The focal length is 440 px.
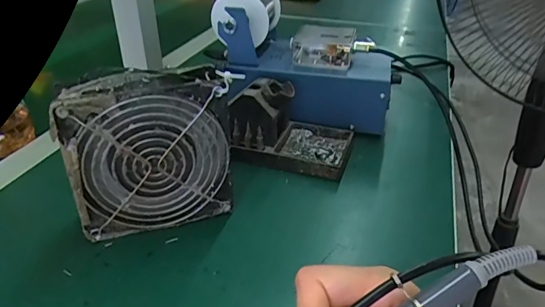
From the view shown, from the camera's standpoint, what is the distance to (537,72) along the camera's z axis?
589 millimetres

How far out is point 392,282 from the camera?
0.198 m

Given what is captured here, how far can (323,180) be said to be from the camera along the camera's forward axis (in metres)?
0.422

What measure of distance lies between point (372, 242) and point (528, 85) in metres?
0.386

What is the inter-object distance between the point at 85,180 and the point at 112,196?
24 mm

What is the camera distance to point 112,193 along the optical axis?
33.2 cm

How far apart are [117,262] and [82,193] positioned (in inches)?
2.29

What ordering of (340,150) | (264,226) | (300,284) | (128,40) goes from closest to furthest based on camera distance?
(300,284) → (264,226) → (340,150) → (128,40)

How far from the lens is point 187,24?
1.167 m

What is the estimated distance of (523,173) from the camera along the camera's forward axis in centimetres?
81.9

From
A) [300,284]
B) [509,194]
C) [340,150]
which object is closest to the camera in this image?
[300,284]

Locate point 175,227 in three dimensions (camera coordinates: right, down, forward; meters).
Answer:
(-0.079, 0.061, 0.362)

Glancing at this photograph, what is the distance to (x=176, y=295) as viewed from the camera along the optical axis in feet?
1.017

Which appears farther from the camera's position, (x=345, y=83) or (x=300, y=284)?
(x=345, y=83)

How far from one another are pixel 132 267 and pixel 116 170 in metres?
0.073

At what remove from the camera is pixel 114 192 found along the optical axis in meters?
0.332

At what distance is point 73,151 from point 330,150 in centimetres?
24.8

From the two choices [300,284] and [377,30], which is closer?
[300,284]

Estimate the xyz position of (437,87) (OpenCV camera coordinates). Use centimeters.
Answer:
(21.8, -8.8, 58.6)

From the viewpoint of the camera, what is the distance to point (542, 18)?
1.796ft

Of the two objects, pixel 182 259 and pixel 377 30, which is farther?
pixel 377 30

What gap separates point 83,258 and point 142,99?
0.433 feet

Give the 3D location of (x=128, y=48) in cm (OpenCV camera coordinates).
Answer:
(-19.8, -14.5, 61.1)
